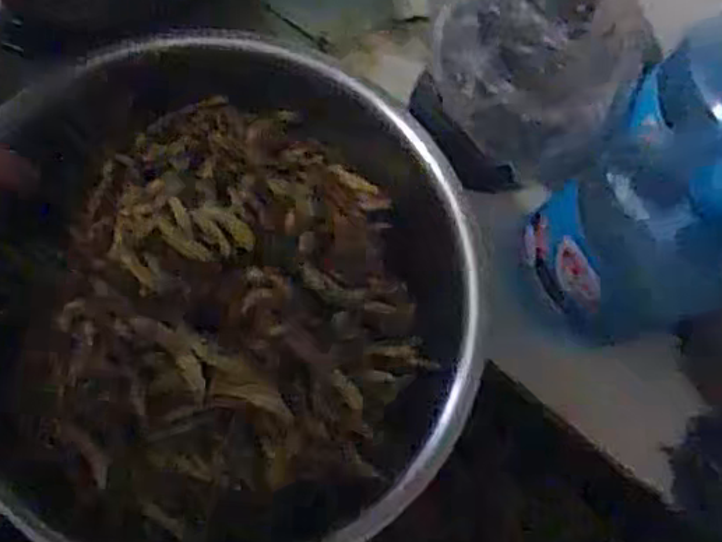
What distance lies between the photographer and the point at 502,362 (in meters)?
0.654

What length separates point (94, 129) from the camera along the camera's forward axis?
0.520 metres

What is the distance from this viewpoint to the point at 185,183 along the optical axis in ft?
1.703

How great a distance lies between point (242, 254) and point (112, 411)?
122 mm

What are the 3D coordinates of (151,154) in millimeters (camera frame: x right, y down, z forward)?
(-142, -79, 523)

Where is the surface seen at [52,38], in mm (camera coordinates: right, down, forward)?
(-240, -181, 587)

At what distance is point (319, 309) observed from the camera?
19.67 inches

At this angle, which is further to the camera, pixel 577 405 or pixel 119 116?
pixel 577 405

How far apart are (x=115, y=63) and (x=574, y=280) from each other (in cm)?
35.3

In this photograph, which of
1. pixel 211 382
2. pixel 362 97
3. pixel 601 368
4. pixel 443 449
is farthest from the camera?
pixel 601 368

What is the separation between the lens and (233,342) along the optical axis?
1.493ft

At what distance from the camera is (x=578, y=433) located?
2.168 ft

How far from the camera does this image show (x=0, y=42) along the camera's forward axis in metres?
0.585

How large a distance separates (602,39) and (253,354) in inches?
12.31

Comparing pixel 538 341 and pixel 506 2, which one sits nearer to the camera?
pixel 506 2

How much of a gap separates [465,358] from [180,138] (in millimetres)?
236

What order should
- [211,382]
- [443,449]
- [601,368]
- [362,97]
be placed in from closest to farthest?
[211,382] → [443,449] → [362,97] → [601,368]

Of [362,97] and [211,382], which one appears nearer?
[211,382]

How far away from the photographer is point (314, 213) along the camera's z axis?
504 mm

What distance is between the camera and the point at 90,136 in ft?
1.691

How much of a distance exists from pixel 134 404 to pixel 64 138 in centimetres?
18.4

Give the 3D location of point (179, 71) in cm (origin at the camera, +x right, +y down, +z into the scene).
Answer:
(-12.6, -13.9, 53.8)

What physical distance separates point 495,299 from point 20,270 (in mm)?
353
